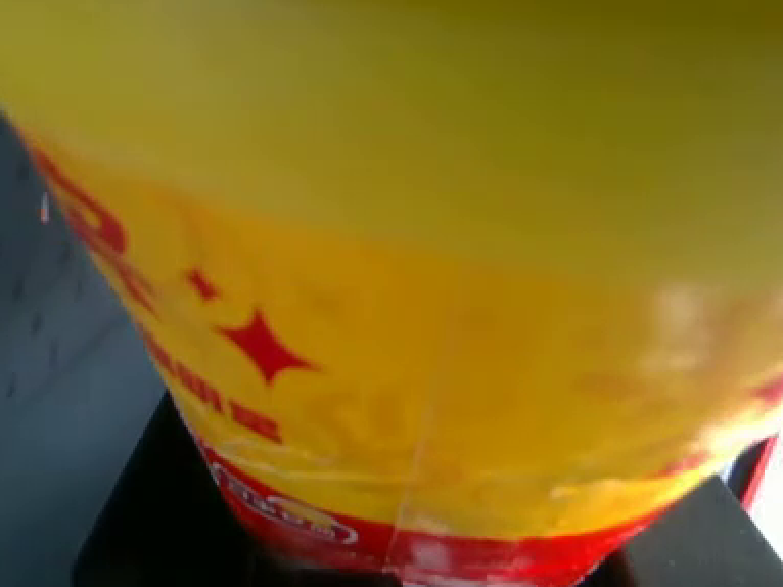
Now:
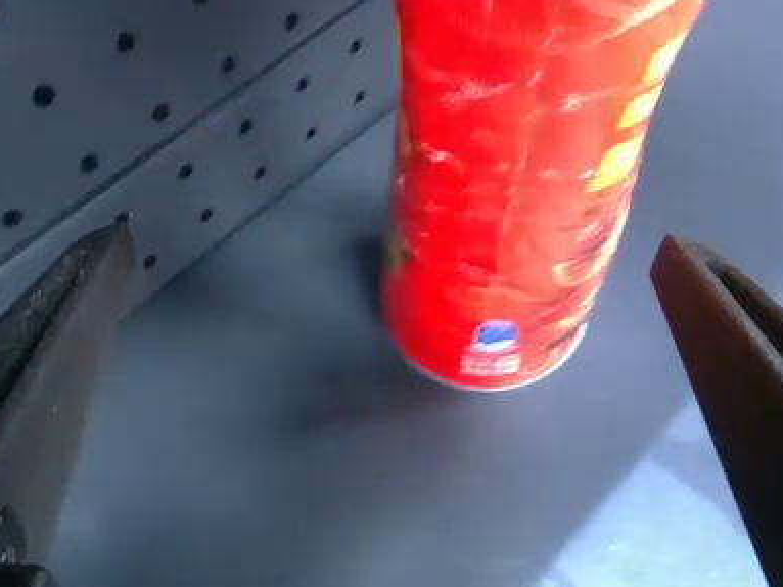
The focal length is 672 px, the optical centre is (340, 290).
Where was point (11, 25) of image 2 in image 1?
out of view
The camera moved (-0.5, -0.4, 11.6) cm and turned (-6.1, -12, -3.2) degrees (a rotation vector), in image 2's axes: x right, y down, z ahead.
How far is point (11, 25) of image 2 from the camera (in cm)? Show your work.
In image 1: out of view, so can't triangulate
Estimated depth ≈ 14.3 cm
